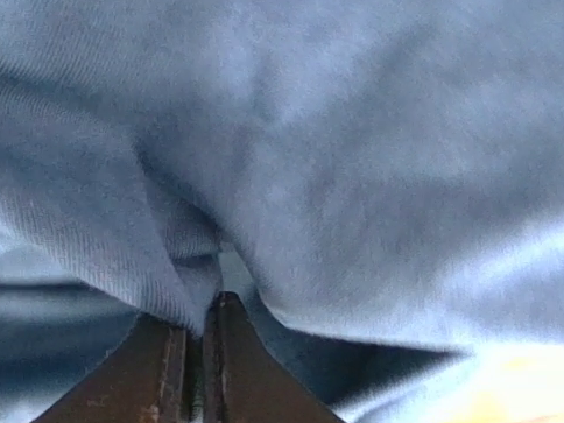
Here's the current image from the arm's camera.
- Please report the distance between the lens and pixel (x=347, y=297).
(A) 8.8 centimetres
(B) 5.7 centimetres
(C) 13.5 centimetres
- C
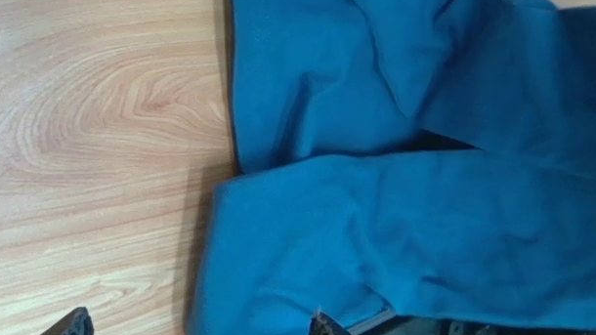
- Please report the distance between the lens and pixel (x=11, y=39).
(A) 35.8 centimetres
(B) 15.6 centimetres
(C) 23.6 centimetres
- C
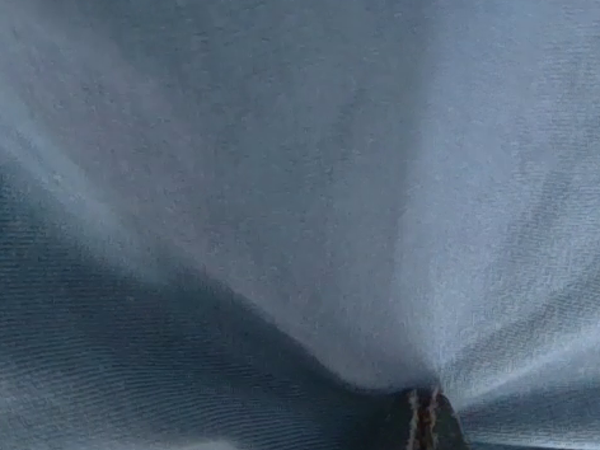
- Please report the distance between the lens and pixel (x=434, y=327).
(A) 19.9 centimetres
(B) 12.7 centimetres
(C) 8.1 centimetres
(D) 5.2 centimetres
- B
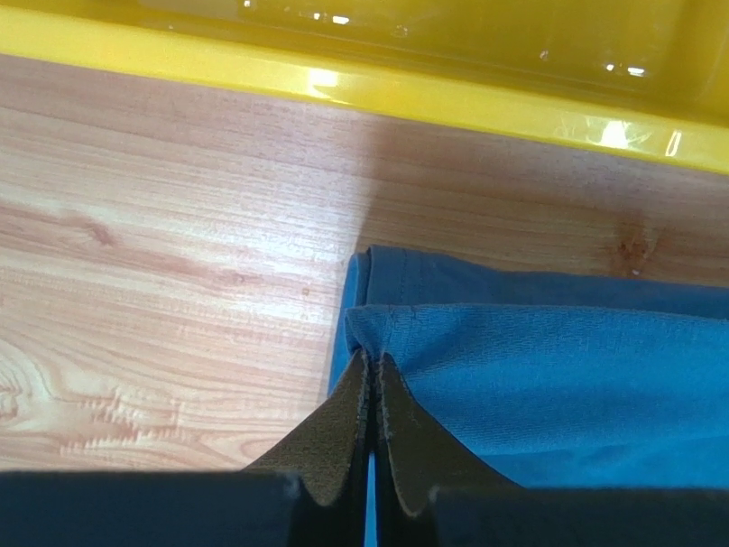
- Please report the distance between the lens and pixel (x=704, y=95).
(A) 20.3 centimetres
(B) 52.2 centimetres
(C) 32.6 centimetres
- A
